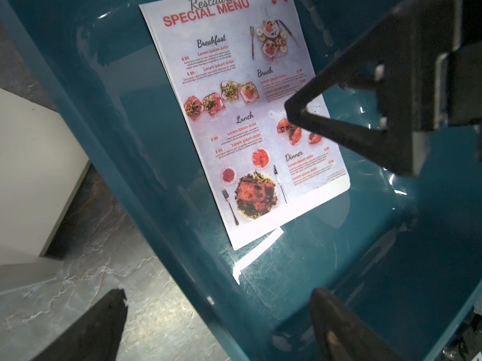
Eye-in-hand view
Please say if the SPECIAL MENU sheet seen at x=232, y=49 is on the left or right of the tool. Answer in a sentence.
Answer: Measured against the claw, the SPECIAL MENU sheet seen at x=232, y=49 lies right.
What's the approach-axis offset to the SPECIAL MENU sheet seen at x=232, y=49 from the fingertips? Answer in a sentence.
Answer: In the pointing direction, the distance still to close between the jaws and the SPECIAL MENU sheet seen at x=232, y=49 is 16.0cm.
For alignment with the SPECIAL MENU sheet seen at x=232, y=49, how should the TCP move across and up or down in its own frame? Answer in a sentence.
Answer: It's 1.8cm to the right and 10.4cm up in the gripper's frame.
